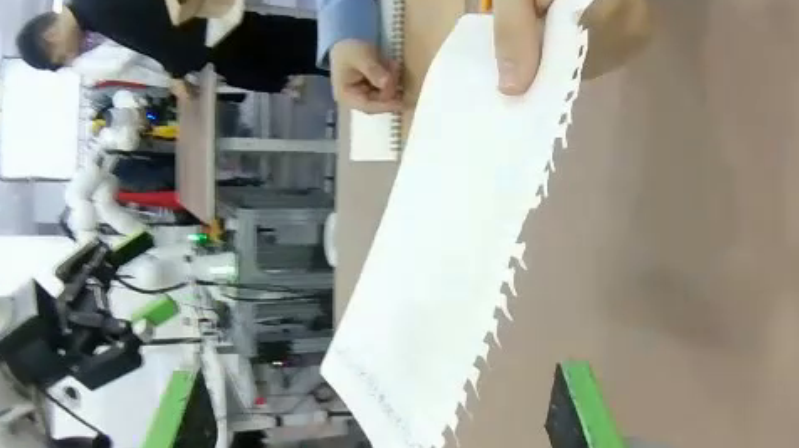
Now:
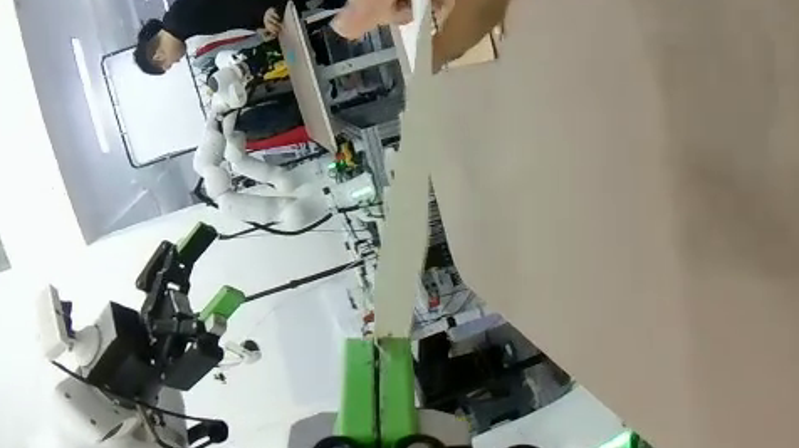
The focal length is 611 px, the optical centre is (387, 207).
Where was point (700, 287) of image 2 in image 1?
[627, 377]
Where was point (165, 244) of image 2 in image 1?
[97, 241]
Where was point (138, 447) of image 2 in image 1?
[12, 440]
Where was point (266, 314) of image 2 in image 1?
hidden
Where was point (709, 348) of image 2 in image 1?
[623, 431]
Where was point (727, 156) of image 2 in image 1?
[680, 267]
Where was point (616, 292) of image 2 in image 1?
[532, 382]
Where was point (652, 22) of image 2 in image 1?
[639, 153]
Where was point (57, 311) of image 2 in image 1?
out of view
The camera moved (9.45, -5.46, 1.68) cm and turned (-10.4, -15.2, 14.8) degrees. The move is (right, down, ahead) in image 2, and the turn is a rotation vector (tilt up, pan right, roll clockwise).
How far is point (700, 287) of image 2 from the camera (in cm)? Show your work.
Match in image 1: (627, 377)
Lens distortion: too large to triangulate
Depth ≈ 32.1 cm
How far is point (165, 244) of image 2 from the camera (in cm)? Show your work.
Match in image 1: (97, 241)
Lens distortion: too large to triangulate
Depth ≈ 56.6 cm
